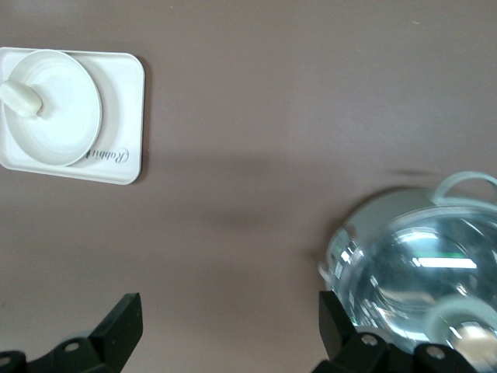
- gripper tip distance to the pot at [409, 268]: 34.6 cm
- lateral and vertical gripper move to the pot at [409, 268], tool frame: 23.5 cm to the right, 8.1 cm down
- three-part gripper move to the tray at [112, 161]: 23.0 cm to the left, 6.4 cm up, 38.0 cm forward
